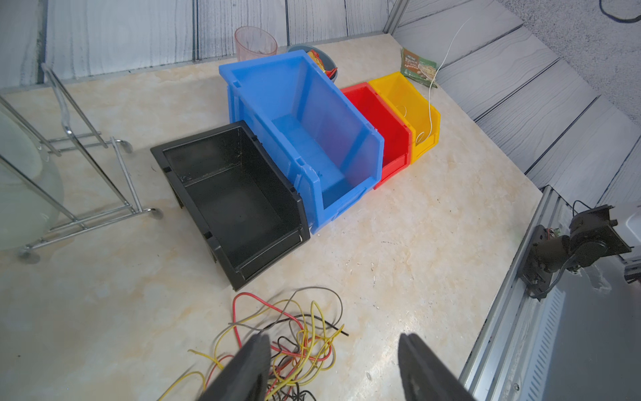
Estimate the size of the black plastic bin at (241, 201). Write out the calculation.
Physical span ~ 18.3 cm
Opposite edges: (198, 134), (277, 259)
Span in pixels = sqrt((277 - 198)**2 + (259 - 134)**2) = 148 px
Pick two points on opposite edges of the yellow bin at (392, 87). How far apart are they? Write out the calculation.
Physical span ~ 18.0 cm
Opposite edges: (391, 73), (430, 148)
Span in pixels = sqrt((430 - 391)**2 + (148 - 73)**2) = 85 px
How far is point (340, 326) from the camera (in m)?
0.318
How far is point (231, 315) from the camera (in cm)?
28.0
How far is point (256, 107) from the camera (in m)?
0.289
